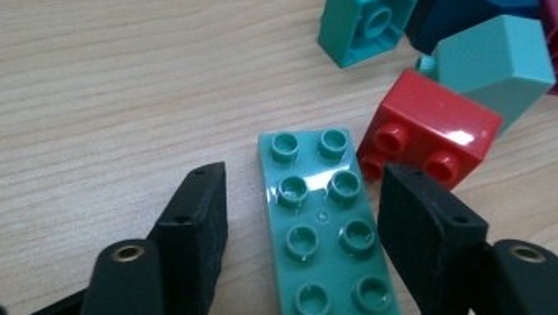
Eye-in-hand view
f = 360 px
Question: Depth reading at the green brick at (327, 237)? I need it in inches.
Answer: 4.1 inches.

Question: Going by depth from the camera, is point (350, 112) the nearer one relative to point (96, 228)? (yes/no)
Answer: No.

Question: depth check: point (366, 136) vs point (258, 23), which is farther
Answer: Point (258, 23).

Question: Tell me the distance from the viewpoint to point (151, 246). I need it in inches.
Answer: 2.5 inches.

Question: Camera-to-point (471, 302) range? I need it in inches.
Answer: 2.7 inches.

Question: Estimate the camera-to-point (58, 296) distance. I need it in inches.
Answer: 3.8 inches.

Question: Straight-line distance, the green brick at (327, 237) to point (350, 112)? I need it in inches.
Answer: 2.3 inches.

